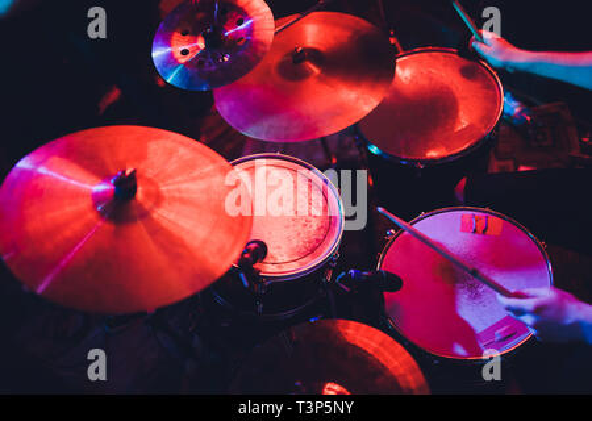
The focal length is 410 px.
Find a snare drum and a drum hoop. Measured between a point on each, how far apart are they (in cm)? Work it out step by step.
Snare drum: pixel (454, 292), depth ~ 82.4 cm
Drum hoop: pixel (467, 209), depth ~ 88.5 cm
Difference across the image ~ 17.6 cm
Depth difference = 88.5 - 82.4 = 6.1 cm
Straight-line distance = sqrt(difference across the image**2 + depth difference**2) = sqrt(17.6**2 + 6.1**2) = 18.6 cm
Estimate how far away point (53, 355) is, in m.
1.16
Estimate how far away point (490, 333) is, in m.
0.79
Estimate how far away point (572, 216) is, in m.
0.94
